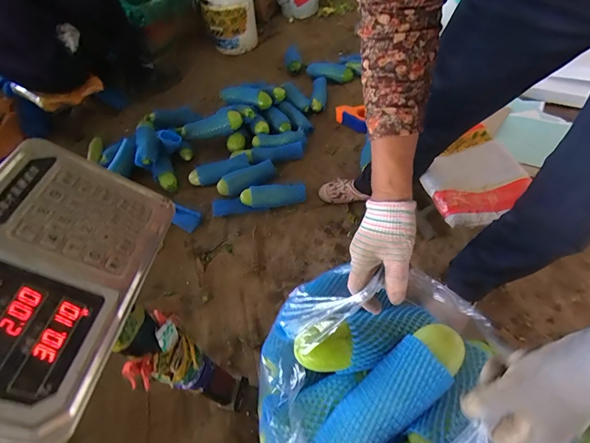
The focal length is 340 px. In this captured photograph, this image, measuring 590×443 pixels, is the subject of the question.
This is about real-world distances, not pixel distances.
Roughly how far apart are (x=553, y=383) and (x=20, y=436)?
408 mm

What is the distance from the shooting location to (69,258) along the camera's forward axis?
0.314 m

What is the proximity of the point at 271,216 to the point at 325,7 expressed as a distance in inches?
46.31

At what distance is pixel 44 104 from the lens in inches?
34.07

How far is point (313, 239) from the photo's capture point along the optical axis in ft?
3.226

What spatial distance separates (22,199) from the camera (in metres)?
0.306

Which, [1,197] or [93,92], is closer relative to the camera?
[1,197]

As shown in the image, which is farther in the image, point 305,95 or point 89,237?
point 305,95

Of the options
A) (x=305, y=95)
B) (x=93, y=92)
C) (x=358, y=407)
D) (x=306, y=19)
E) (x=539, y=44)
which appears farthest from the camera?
(x=306, y=19)

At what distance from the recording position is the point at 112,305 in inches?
12.59

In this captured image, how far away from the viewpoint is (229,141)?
1103mm

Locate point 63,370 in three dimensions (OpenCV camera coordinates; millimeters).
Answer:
(-193, 125, 281)

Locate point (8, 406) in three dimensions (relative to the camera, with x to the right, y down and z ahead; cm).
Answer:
(-21.7, 14.0, 25.4)

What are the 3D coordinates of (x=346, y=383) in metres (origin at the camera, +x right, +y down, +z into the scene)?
(0.069, 0.218, 0.457)

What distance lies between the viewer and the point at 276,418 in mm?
439

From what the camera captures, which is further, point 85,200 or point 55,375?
point 85,200

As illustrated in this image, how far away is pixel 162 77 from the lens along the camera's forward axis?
1169 millimetres

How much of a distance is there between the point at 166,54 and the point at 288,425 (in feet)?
4.039

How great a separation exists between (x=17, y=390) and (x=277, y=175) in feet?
2.878

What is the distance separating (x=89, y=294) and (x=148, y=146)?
762mm

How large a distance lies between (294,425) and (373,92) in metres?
0.424

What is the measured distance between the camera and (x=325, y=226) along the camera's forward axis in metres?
1.004

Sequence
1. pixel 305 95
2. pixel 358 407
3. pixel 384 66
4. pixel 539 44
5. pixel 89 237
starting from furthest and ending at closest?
pixel 305 95 → pixel 539 44 → pixel 358 407 → pixel 384 66 → pixel 89 237
